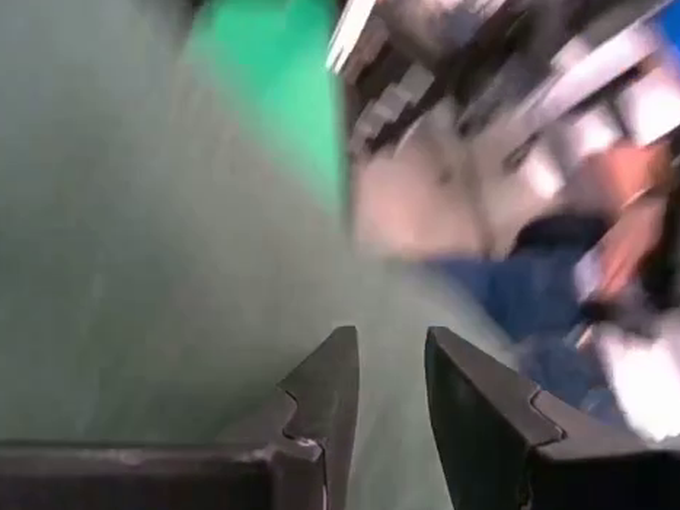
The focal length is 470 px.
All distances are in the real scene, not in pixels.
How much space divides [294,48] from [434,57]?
0.254 meters

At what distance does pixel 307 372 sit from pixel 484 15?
71.1cm

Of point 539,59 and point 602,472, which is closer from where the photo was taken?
point 602,472

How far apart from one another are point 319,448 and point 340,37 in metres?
0.558

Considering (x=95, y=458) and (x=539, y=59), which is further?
(x=539, y=59)

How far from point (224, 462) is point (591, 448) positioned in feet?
0.138

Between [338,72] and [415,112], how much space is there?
218 mm

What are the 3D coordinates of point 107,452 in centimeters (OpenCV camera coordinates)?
(-1.7, 1.5, 3.5)

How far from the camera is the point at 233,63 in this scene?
42.3cm

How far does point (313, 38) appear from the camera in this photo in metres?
0.533

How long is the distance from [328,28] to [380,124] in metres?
0.207

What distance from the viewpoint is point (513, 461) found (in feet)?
0.190

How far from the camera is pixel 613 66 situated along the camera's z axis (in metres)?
2.306

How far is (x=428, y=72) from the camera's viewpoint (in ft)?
2.185

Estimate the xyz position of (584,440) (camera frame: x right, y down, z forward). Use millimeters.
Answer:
(29, 22, 55)

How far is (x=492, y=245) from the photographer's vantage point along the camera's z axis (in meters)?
2.342

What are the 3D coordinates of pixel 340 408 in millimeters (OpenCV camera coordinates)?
(0, 23, 69)

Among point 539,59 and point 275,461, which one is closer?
point 275,461

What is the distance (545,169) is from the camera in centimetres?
271.4

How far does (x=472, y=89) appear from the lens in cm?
69.9

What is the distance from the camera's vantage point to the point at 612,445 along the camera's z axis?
5.3 cm
